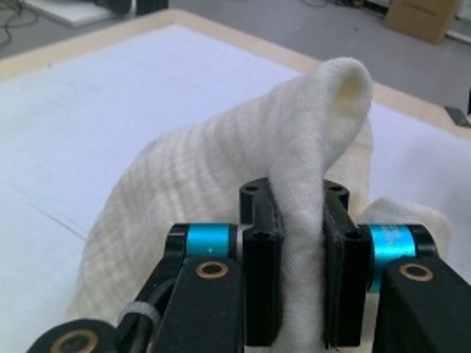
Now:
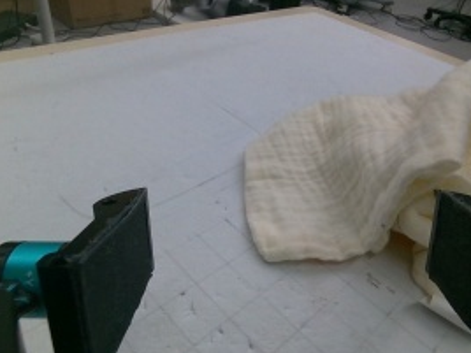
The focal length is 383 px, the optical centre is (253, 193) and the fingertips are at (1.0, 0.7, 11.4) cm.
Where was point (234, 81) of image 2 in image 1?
[72, 161]
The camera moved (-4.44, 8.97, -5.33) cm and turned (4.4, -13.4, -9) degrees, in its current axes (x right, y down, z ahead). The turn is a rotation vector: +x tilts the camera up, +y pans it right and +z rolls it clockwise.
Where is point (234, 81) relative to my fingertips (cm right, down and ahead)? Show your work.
Same point in image 1: (72, 161)
Lens distortion: small
Corrected for the turn = (72, 161) rotated by (-4.4, 13.4, 9) degrees = (177, 173)
Disparity in y = 173 - 81 = 92 px
Pixels from centre = 173 - 193 = -20 px
Depth = (focal length · move down - pixels from centre · move ahead) / disparity = (383 · 8.97 - (-20) · (-5.33)) / 92 = (3435.51 - 106.6) / 92 = 3328.91 / 92 = 36.2 cm
Right of the camera = (x - centre x) · depth / focal length = (234 - 253) · 36.2 / 383 = -1.8 cm
Down from the camera = (y - centre y) · depth / focal length = (81 - 193) · 36.2 / 383 = -10.6 cm
From the fingertips = (right, down, depth) - fingertips = (-1.8, -10.6, 36.2) - (1.0, 0.7, 11.4) = (-2.8, -11.3, 24.8) cm
If I closed now, would that point be between the fingertips? no
